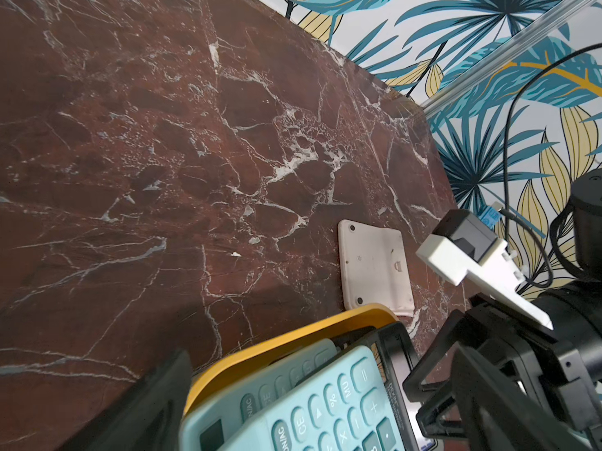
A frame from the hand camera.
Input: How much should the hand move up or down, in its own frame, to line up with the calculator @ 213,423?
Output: 9.3 cm down
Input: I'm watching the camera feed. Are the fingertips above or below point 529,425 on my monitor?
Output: above
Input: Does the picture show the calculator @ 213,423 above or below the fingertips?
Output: below
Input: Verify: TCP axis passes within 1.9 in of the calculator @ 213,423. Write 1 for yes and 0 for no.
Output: 0
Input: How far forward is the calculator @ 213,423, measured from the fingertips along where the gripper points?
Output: 2.8 cm
